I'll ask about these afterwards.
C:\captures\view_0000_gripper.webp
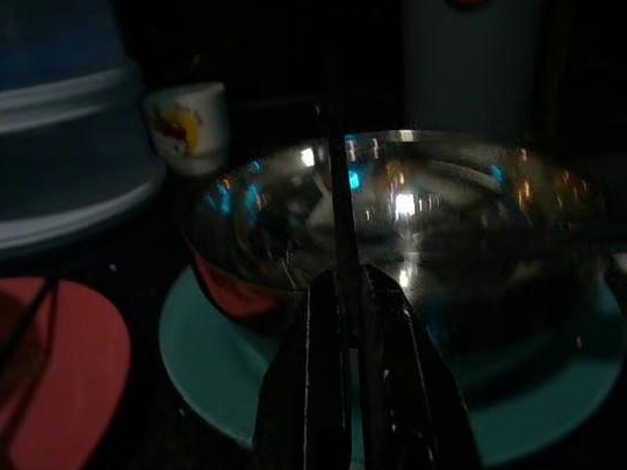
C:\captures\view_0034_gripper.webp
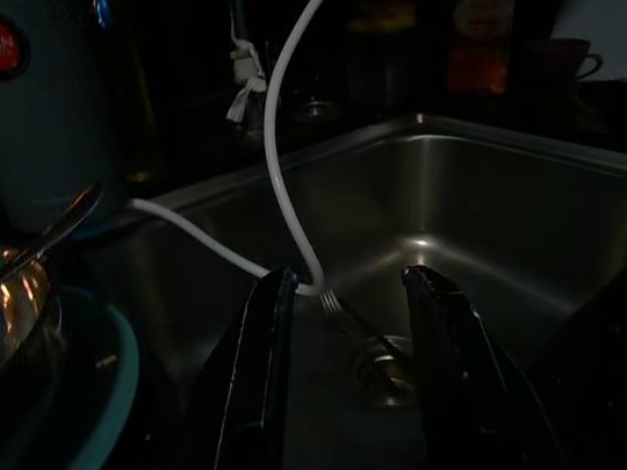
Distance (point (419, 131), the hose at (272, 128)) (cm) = 32.2
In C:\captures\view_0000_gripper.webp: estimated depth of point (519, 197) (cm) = 21.9
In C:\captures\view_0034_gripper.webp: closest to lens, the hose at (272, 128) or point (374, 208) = hose at (272, 128)
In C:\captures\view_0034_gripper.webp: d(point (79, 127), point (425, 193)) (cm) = 47.2
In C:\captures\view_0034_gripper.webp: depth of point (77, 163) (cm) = 41.3
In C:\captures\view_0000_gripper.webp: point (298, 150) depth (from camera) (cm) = 25.7
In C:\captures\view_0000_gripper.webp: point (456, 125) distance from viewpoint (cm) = 42.0
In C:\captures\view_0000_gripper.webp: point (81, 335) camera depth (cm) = 23.4
